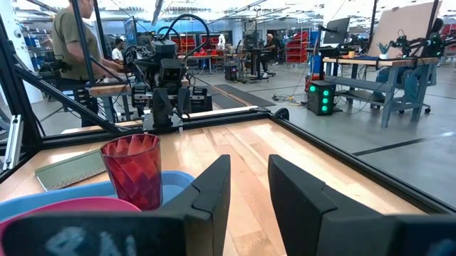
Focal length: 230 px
The longest side of the dark-red cup is approximately 111 millimeters.
The dark-red cup lies at roughly 335 millimeters from the camera.
